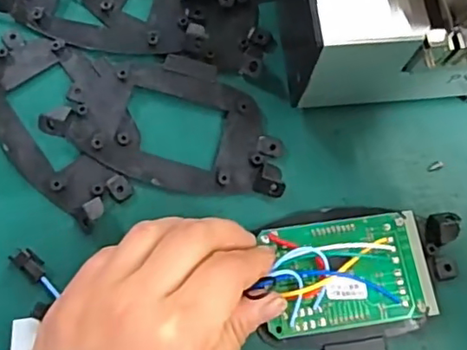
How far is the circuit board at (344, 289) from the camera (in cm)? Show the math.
Edge pixels: (266, 324), (436, 299)
Actual size ~ 8.2 cm
Size in the image = sqrt((436 - 266)**2 + (324 - 299)**2) = 172 px
Focal length ~ 560 px
Distance = focal length * actual size / size in the image = 560 * 8.2 / 172 = 26.7 cm
